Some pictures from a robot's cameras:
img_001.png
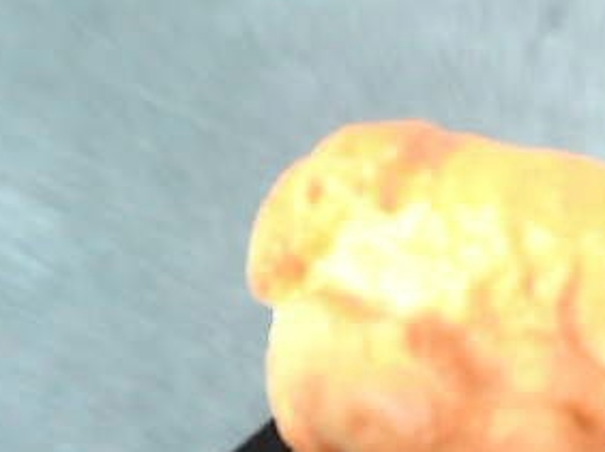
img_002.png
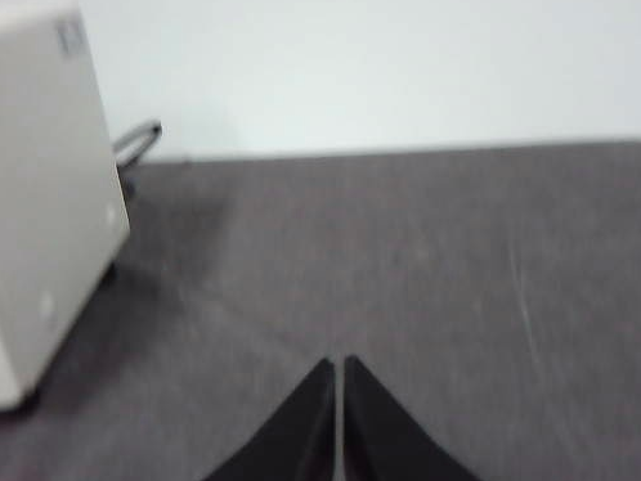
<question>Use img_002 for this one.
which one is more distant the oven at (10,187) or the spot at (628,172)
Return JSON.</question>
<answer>{"value": "spot at (628,172)"}</answer>
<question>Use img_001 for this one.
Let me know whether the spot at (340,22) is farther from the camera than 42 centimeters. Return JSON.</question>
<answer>{"value": false}</answer>
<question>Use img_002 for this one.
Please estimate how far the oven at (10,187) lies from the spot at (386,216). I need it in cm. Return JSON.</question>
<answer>{"value_cm": 32.2}</answer>
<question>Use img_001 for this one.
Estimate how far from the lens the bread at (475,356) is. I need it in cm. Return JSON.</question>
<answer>{"value_cm": 8.6}</answer>
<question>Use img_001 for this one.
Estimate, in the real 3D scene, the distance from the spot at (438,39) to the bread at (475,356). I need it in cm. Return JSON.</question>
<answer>{"value_cm": 16.6}</answer>
